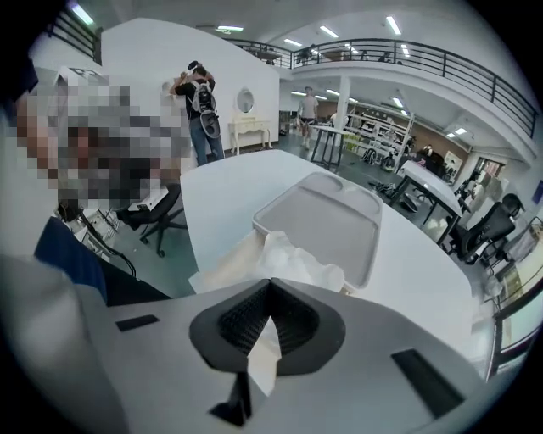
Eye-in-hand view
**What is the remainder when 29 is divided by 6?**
The remainder is 5.

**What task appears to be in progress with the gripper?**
Handling crumpled white tissue or paper.

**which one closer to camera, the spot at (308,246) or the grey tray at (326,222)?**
the spot at (308,246)

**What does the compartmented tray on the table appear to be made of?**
It appears to be made of plastic.

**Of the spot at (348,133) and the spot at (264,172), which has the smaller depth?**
the spot at (264,172)

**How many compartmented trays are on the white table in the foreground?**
There is one compartmented tray on the table.

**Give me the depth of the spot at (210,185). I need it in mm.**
approximately 454 millimeters

